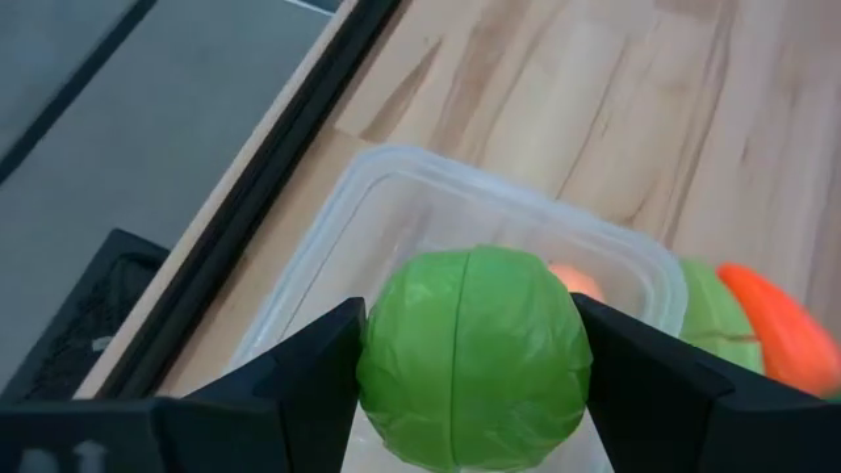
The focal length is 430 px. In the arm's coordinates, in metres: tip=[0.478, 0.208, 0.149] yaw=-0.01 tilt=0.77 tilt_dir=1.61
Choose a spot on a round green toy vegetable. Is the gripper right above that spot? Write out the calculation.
Round green toy vegetable: pixel (475, 355)
Where the gripper would land: (463, 315)
Error right in the image ≈ 0.000 m
Error up in the image ≈ -0.015 m
Image right, in the arm's axes = (cos(yaw), sin(yaw)) = (cos(-0.01), sin(-0.01)) = (1.000, -0.010)
Image up, in the arm's axes = (-sin(yaw), cos(yaw)) = (0.010, 1.000)
Move = error right · image right + error up · image up = 0.000 · (1.000, -0.010) + (-0.015) · (0.010, 1.000) = (0.000, -0.015) m
Target = tip + move = (0.478, 0.208) + (0.000, -0.015) = (0.478, 0.193) m
Length of the move = √(0.000² + (-0.015)²) = 0.015 m
Lined up (within 0.02 m)? 0.015 < 0.02, so yes
